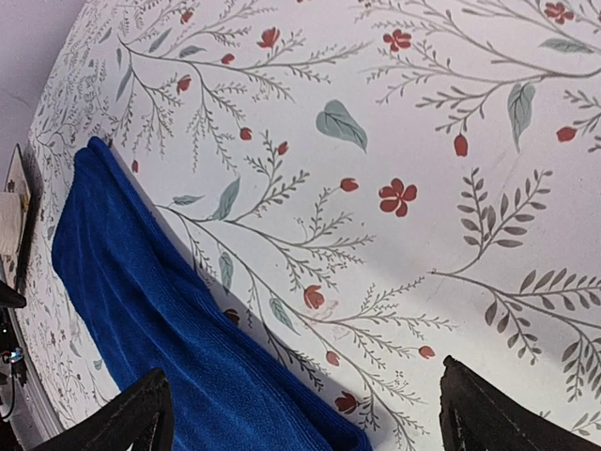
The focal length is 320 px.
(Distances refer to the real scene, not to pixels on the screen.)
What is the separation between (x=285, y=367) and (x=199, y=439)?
3.33 inches

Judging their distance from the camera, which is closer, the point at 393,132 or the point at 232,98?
the point at 393,132

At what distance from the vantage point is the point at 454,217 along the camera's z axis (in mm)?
124

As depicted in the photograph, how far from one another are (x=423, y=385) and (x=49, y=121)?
21.35 inches

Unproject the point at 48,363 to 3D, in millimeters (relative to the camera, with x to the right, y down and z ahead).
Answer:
(-352, 194, 317)

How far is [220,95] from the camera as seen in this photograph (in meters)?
0.19

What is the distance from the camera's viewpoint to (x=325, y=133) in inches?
6.05

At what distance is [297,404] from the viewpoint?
0.459 ft

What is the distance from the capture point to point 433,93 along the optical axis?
13.0cm

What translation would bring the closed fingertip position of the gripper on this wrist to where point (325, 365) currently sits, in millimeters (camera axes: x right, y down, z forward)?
(10, 17, 51)

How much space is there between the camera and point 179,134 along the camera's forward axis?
203 mm

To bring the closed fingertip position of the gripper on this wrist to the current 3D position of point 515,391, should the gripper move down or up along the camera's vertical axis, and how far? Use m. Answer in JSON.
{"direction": "down", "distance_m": 0.020}

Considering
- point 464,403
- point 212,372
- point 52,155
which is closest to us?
point 464,403

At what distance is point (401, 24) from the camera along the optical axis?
0.14m

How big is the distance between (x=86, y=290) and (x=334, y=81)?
0.849ft

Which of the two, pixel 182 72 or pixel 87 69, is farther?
pixel 87 69

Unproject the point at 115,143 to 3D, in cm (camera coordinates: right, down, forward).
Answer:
(-16.5, -7.1, 24.5)

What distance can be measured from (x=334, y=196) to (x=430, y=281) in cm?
5.8

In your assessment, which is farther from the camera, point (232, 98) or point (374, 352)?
point (232, 98)

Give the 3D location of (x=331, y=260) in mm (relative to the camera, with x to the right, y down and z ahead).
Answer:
(13, 17, 147)

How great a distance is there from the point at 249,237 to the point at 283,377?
0.07 m

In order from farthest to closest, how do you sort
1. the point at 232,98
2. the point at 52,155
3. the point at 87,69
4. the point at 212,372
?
1. the point at 52,155
2. the point at 87,69
3. the point at 232,98
4. the point at 212,372

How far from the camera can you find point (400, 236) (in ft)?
0.44

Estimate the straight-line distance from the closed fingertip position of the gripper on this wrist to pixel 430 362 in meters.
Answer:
0.06

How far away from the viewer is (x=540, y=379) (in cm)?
9.9

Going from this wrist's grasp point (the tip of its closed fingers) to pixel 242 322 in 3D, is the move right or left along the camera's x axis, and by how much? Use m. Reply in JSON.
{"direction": "left", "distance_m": 0.034}

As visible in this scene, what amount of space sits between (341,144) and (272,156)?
0.126ft
